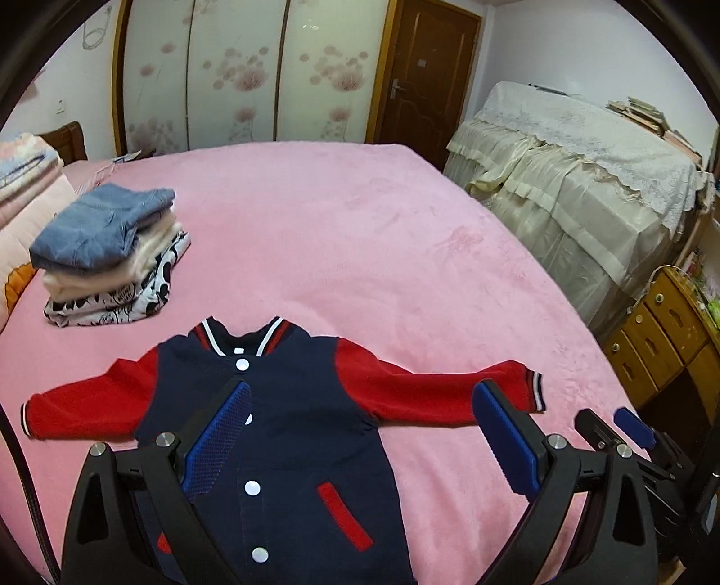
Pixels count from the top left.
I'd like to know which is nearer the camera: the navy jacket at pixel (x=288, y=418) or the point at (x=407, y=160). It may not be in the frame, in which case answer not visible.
The navy jacket at pixel (x=288, y=418).
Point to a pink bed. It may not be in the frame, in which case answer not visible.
(x=384, y=251)
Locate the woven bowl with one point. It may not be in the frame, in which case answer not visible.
not visible
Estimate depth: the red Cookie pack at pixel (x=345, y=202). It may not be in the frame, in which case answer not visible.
not visible
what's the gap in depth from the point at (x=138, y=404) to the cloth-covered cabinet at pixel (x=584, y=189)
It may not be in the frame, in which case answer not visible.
21.7 inches.
